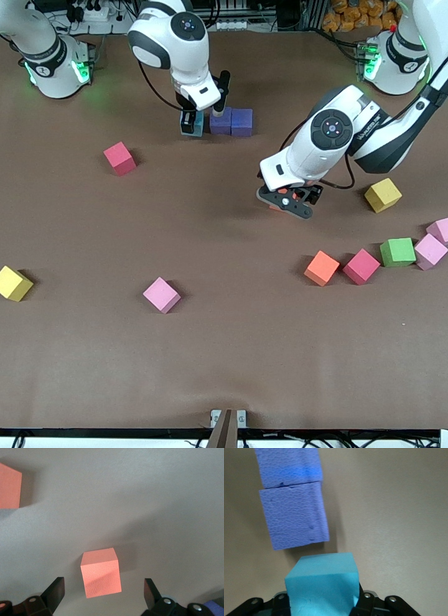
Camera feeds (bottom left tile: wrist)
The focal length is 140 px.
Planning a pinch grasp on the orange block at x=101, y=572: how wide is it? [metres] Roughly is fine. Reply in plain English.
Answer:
The breadth of the orange block at x=101, y=572 is about 0.06 m.
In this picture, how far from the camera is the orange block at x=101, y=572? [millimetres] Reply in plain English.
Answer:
The orange block at x=101, y=572 lies at roughly 215 mm from the camera.
